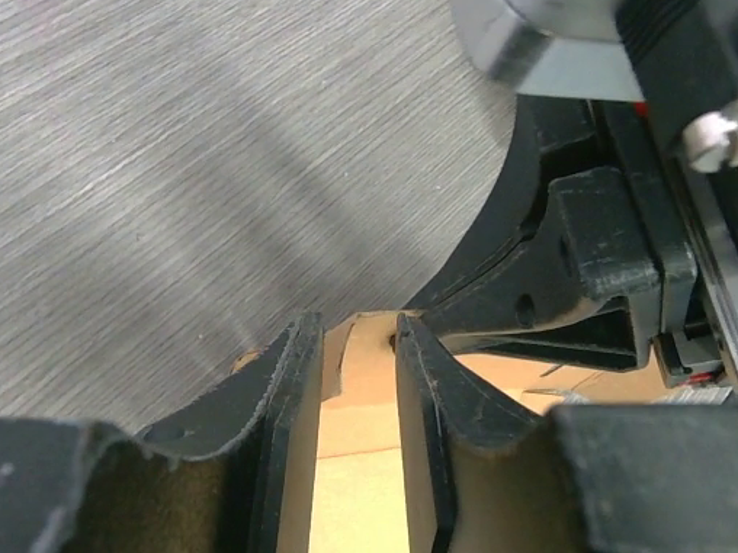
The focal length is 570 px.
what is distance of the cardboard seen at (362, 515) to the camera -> Depth: 0.273 m.
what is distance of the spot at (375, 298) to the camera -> Depth: 0.288 m.
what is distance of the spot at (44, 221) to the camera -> Depth: 0.234 m.
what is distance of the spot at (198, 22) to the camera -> Depth: 0.267 m.
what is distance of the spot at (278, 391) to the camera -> Depth: 0.094 m.
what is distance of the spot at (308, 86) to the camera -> Depth: 0.286 m.
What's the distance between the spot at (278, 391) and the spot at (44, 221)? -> Straight line: 0.189 m.
